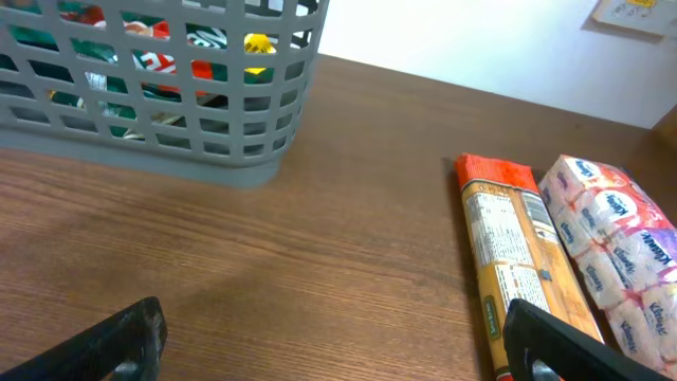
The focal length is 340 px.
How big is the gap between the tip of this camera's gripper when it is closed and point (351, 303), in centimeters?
17.1

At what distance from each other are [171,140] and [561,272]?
33.4 centimetres

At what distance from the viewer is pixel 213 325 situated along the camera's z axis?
0.745ft

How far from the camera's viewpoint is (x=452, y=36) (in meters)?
0.543

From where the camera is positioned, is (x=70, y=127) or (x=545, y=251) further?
(x=545, y=251)

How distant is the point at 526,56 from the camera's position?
550 millimetres

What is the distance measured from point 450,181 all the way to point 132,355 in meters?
0.359

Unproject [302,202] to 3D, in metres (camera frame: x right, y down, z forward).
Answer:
(-0.031, 0.013, 0.323)

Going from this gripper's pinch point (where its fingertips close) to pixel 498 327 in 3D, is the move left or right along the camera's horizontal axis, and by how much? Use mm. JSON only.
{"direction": "right", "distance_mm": 115}

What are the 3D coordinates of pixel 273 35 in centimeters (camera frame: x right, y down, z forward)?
(-4.0, -9.8, 21.9)

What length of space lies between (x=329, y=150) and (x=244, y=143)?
139 millimetres

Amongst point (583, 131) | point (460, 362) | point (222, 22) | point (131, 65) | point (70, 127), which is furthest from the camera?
point (583, 131)

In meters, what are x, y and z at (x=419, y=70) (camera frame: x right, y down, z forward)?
(0.144, -0.203, 0.586)

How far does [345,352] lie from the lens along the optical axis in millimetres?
230

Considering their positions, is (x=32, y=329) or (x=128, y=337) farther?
(x=32, y=329)

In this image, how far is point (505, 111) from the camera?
550 mm

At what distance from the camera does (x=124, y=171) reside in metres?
0.310

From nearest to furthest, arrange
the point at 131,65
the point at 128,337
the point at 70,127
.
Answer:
the point at 128,337, the point at 131,65, the point at 70,127

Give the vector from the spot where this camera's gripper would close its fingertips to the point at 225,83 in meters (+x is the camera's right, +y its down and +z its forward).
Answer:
(-0.071, -0.104, 0.127)

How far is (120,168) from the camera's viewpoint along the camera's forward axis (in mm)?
311

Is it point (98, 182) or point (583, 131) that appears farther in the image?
point (583, 131)

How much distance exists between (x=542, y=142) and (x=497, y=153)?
103 millimetres

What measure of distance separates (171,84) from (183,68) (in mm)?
17

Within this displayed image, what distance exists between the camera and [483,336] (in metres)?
0.257

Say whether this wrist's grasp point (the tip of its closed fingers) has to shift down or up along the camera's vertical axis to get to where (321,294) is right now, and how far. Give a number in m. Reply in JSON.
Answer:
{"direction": "down", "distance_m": 0.045}

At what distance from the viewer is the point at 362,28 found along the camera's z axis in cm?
55.0

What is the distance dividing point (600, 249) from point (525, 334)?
0.293m
